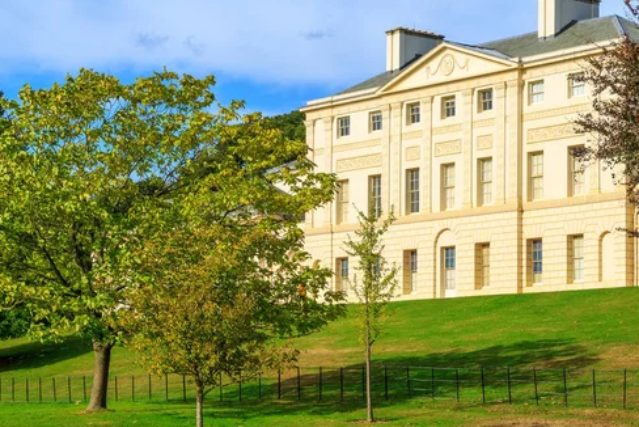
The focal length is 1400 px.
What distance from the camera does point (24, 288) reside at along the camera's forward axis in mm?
48318

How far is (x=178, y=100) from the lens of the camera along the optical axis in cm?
5189

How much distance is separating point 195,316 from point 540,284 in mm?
44589

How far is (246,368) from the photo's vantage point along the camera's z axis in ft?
128

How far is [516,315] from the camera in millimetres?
68264

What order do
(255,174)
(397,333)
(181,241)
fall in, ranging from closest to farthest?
(181,241), (255,174), (397,333)

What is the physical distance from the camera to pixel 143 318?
39016mm

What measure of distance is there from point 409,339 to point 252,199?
18.4 meters

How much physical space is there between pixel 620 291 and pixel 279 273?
83.5 ft

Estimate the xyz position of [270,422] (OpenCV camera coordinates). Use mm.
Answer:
(-1663, 7072, 47343)

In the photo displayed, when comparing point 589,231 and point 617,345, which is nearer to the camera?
point 617,345

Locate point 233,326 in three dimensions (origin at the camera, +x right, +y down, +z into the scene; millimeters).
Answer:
(-2327, 3074, 37993)

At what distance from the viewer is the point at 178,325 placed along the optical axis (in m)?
37.6

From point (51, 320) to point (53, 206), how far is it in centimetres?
434

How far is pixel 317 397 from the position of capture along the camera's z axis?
53406 mm

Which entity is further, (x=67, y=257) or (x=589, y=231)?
(x=589, y=231)

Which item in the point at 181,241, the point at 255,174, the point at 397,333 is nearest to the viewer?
the point at 181,241

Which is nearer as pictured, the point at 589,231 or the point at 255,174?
the point at 255,174

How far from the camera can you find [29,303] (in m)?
49.3

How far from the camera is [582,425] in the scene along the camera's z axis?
4125 centimetres

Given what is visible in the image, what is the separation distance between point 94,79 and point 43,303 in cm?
825

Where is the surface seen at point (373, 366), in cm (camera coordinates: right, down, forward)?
(230, 646, 5912)

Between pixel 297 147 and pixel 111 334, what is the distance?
9.85 m
